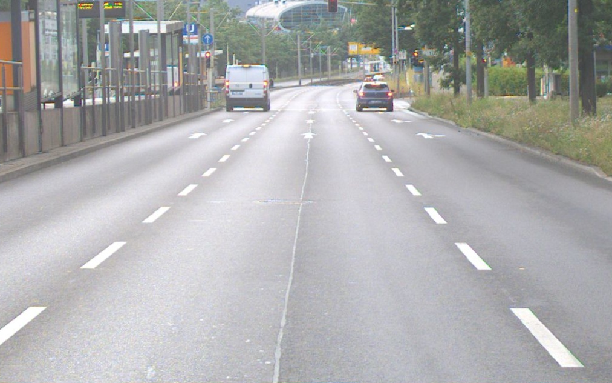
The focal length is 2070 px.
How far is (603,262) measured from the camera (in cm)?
1833

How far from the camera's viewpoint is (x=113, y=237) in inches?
826

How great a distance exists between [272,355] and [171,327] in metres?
1.49

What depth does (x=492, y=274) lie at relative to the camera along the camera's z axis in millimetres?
17117

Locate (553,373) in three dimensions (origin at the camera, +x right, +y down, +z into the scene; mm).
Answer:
(1344, 979, 11290)

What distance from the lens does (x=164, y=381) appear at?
10972mm

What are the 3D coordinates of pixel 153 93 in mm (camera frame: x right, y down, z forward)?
(-4542, -2924, 61924)

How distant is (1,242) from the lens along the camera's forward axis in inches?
788

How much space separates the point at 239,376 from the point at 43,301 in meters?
3.88

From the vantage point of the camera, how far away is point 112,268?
1745cm

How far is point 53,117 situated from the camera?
40751 mm

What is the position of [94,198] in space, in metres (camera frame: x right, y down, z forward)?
(-2.81, 0.09, 27.62)

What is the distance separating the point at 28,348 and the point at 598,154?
1047 inches

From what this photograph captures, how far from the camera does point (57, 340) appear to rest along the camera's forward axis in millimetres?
12603

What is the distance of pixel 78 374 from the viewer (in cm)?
1123
